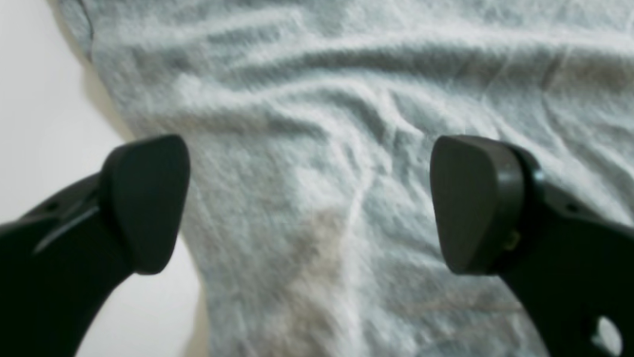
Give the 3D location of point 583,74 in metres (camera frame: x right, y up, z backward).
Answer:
(0.127, 0.050, -0.153)

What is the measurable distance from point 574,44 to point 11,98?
0.301 meters

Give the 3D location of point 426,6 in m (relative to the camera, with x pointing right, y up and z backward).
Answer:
(0.055, 0.086, -0.161)

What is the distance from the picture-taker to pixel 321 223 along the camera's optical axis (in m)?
0.151

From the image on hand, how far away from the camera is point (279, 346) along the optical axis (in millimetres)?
144

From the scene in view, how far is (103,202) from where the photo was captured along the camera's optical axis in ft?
0.220

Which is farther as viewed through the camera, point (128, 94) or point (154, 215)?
point (128, 94)

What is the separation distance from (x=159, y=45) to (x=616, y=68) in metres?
0.231

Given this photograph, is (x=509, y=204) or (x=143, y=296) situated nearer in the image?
(x=509, y=204)

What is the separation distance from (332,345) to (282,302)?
2.9 centimetres

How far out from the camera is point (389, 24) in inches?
6.35

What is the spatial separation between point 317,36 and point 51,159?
158 mm

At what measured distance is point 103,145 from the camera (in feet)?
0.571

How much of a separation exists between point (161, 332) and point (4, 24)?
8.14 inches

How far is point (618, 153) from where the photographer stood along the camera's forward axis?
0.151 m

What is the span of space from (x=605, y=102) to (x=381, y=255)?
131 mm

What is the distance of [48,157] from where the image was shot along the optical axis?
0.582 feet

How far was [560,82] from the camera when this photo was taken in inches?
6.05

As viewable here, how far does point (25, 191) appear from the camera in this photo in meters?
0.177

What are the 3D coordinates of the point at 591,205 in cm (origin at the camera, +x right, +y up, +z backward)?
(12.4, -1.2, -14.5)
